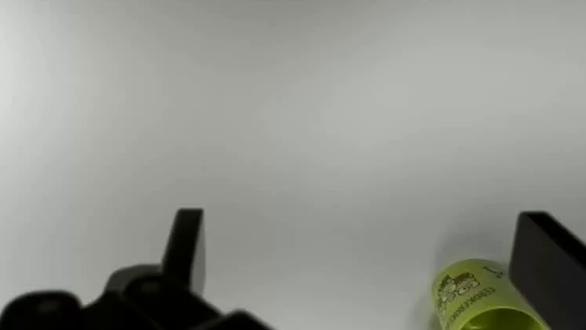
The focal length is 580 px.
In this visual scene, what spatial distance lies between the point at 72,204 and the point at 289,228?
0.24m

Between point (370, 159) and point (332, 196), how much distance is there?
2.18 inches

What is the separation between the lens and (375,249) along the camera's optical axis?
2.032ft

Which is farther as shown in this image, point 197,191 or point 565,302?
point 197,191

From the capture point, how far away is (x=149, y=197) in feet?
1.99

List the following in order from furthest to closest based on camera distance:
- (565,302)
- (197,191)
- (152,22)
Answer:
(197,191)
(152,22)
(565,302)

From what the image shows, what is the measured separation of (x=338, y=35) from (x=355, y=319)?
31.0 centimetres

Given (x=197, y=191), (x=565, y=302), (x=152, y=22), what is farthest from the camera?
(x=197, y=191)

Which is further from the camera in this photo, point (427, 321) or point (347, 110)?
point (427, 321)

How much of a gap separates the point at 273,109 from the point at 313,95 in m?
0.04

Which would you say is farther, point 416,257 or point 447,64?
point 416,257

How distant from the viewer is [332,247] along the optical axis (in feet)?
2.03

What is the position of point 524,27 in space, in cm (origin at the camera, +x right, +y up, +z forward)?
(21.1, 12.7, 54.6)

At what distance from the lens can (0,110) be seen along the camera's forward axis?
1.908 ft

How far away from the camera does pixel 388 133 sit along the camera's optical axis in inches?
22.83

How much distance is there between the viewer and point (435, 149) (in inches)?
22.97

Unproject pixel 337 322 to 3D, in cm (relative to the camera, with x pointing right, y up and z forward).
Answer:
(4.9, -17.5, 64.8)

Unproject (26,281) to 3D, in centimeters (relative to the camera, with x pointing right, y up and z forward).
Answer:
(-30.6, -13.4, 64.4)

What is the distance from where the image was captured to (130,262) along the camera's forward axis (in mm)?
633

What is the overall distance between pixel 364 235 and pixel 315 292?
3.37 inches

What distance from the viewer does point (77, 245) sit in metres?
0.63

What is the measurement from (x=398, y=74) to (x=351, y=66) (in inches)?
1.80

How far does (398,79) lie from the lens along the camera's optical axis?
1.847ft
